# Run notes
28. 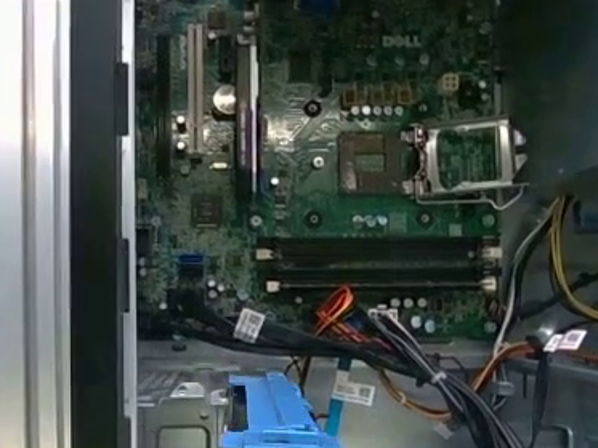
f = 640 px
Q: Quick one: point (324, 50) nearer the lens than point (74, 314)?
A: nope
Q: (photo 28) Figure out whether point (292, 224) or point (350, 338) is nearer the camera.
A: point (350, 338)
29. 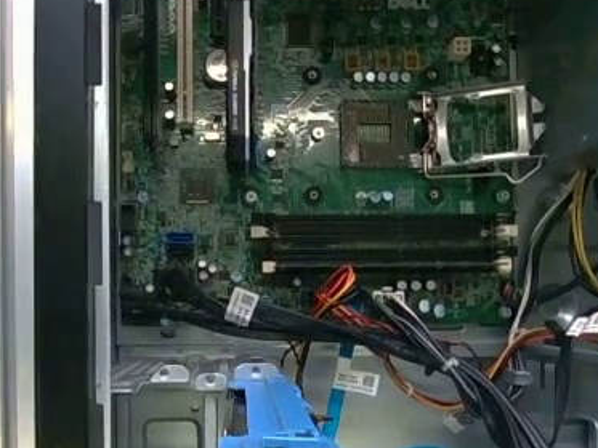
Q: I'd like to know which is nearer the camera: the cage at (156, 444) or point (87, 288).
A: point (87, 288)
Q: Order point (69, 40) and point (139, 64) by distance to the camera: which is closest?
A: point (69, 40)
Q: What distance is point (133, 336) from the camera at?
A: ~38.4 cm
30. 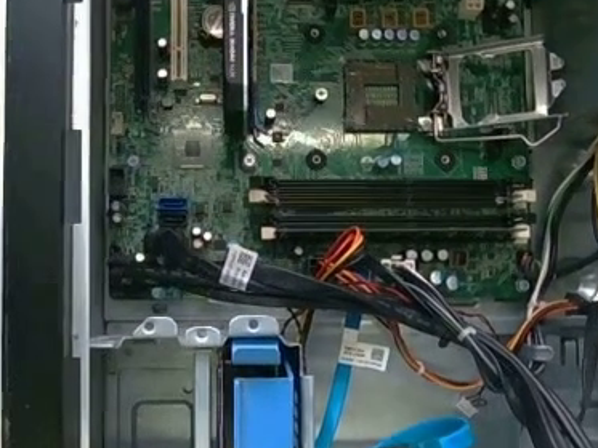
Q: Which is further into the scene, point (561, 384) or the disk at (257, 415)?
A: point (561, 384)
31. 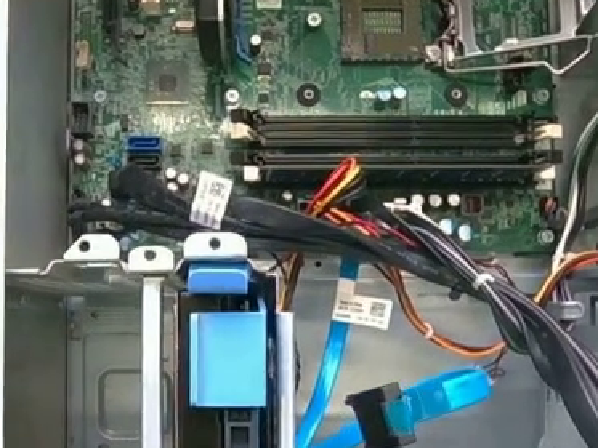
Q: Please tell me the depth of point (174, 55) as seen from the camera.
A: ~32.8 cm
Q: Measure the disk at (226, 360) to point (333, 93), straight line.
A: ~19.6 cm
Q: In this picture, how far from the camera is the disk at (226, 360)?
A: ~17.1 cm
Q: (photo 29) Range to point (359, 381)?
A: ~34.7 cm
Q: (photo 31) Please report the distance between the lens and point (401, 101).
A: ~33.5 cm
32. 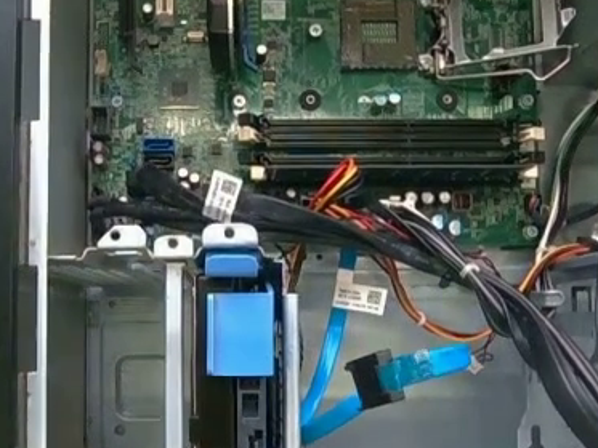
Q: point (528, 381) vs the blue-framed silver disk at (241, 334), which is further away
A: point (528, 381)
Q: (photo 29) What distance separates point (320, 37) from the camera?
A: ~41.3 cm
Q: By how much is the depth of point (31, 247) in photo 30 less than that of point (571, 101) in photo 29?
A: 16.9 cm
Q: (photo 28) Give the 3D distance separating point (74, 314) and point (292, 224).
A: ~19.9 cm
